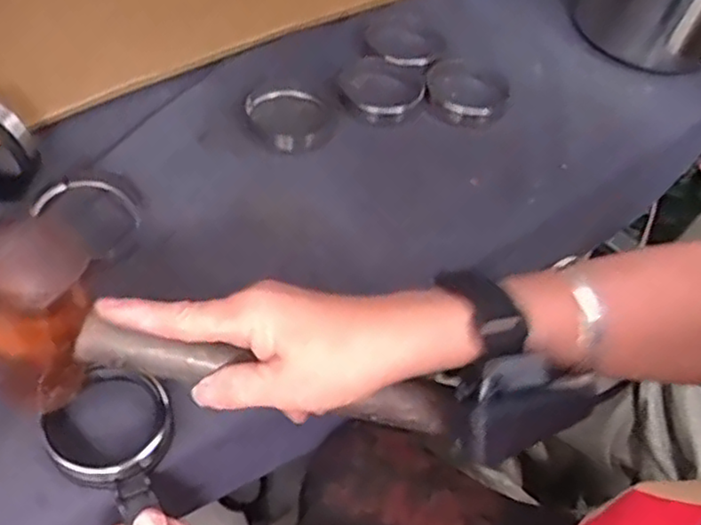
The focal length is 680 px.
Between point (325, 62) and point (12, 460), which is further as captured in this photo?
point (325, 62)

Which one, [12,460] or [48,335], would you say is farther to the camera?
[12,460]

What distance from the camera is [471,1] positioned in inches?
27.36

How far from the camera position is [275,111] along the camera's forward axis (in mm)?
563

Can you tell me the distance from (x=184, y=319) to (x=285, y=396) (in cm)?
6.2

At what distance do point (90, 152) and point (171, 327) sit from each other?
0.250 m

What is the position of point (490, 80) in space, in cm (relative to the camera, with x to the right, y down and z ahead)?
(11.6, -15.0, 61.2)

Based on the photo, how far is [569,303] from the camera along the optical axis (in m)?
0.348

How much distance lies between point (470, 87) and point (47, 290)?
16.60 inches

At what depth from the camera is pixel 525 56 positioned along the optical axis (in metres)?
0.653

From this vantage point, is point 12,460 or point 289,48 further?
point 289,48

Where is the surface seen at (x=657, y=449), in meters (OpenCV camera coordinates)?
(0.297, 0.184, 0.665)

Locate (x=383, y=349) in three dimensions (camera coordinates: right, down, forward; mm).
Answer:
(15, 43, 324)

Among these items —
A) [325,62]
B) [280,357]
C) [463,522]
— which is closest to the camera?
[280,357]

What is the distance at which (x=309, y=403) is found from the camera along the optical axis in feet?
1.062

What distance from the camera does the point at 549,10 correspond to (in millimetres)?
699

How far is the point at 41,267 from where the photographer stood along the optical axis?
0.299 m

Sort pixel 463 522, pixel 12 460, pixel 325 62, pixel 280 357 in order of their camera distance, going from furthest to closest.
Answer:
pixel 325 62
pixel 463 522
pixel 12 460
pixel 280 357

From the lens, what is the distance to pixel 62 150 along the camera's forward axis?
0.516 meters

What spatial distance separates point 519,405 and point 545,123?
315 millimetres

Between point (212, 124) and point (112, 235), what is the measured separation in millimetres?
131

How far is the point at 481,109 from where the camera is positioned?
58.5cm

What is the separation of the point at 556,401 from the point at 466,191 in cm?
23.5
